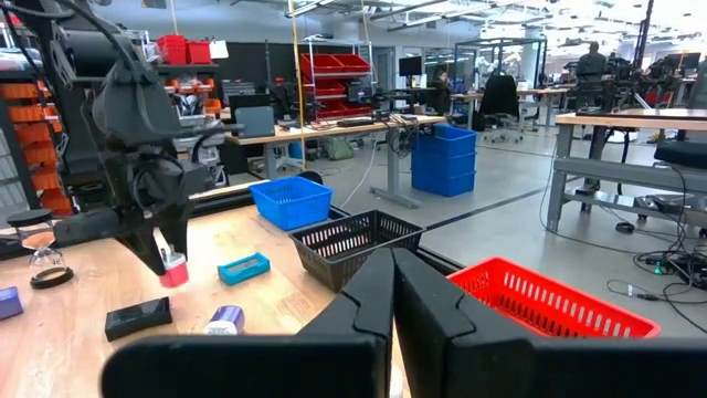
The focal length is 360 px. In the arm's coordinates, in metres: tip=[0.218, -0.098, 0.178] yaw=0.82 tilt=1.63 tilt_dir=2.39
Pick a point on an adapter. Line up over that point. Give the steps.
Adapter: pixel (172, 269)
Where the gripper would land: below the image
Gap right in the image: about -0.243 m
Gap up in the image: about 0.297 m
Image right, in the arm's axes = (cos(yaw), sin(yaw)) = (cos(0.82), sin(0.82)) = (0.682, 0.731)
Image up, in the arm's axes = (-sin(yaw), cos(yaw)) = (-0.731, 0.682)
Move = gap right * image right + gap up * image up = -0.243 * (0.682, 0.731) + 0.297 * (-0.731, 0.682) = (-0.383, 0.025) m
Goal = tip + move = (0.218, -0.098) + (-0.383, 0.025) = (-0.165, -0.073) m
Distance to move = sqrt((-0.383)^2 + 0.025^2) = 0.384 m
Lined up before moving (within 0.02 m)? 0.384 >= 0.02, so no
